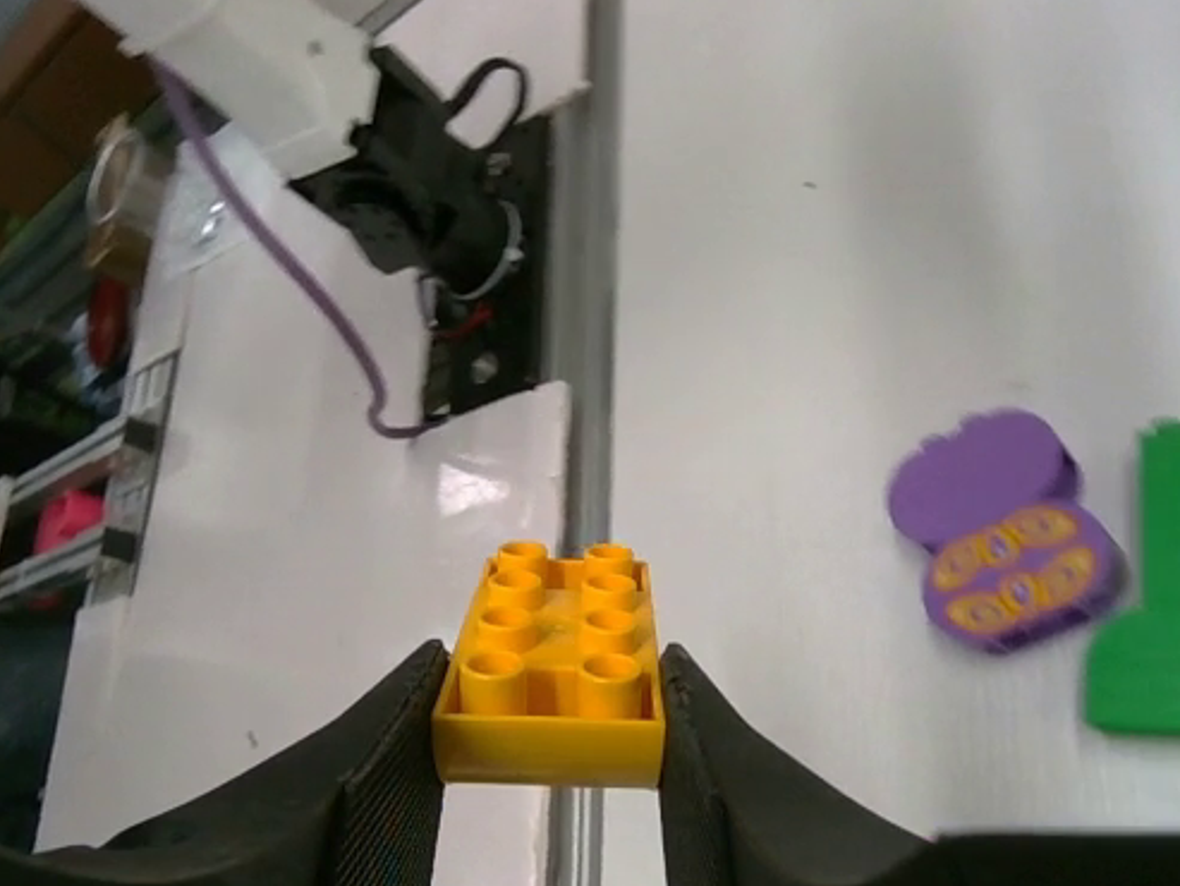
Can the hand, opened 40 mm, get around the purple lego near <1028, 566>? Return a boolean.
False
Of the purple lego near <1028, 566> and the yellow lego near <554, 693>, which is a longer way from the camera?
The purple lego is more distant.
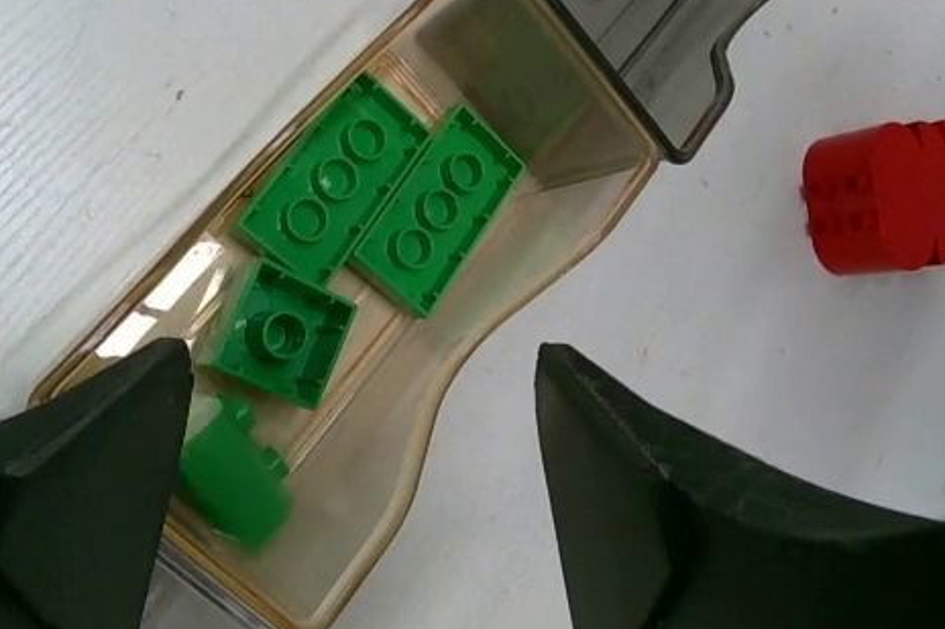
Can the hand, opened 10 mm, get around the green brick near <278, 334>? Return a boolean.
False
